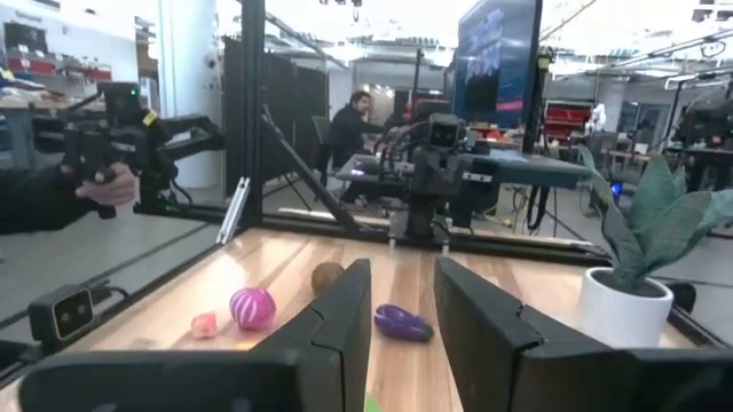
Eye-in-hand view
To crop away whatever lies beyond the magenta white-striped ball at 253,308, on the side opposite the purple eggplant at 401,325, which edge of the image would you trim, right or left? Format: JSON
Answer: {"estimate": "left"}
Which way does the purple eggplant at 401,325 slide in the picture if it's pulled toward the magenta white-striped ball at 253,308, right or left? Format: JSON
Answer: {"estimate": "left"}
